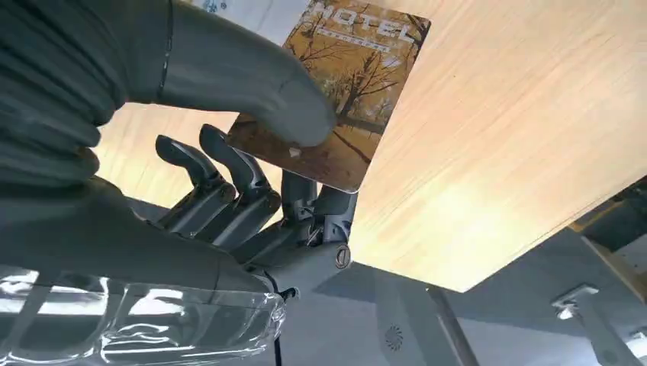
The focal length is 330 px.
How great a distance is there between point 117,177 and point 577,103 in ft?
1.450

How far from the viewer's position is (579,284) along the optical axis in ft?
8.977

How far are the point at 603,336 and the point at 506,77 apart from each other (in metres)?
3.428

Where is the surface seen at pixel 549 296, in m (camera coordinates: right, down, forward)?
(1.929, 0.954, 2.794)

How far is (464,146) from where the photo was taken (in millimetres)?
339

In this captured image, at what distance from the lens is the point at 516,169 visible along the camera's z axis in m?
0.382

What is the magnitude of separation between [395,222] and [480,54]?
0.208 meters

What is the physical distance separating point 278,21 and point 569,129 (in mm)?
332

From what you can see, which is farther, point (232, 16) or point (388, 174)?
point (388, 174)

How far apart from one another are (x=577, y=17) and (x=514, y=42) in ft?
0.176

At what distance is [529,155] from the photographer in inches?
14.59

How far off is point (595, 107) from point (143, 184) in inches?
17.78

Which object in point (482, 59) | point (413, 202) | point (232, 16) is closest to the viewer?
point (232, 16)

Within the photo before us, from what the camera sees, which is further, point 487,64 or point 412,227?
point 412,227

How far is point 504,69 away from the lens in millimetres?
288

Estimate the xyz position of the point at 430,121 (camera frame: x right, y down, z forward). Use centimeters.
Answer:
(10.0, -6.0, 30.9)

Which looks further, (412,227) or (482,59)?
(412,227)

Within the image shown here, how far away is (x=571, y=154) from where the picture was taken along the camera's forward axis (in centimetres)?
38.4

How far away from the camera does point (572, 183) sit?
427 mm

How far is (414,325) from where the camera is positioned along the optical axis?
4.223ft

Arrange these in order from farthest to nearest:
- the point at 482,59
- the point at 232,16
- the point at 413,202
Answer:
the point at 413,202
the point at 482,59
the point at 232,16

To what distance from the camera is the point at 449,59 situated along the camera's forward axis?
0.271 metres

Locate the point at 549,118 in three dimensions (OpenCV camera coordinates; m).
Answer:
(0.232, -0.069, 0.336)
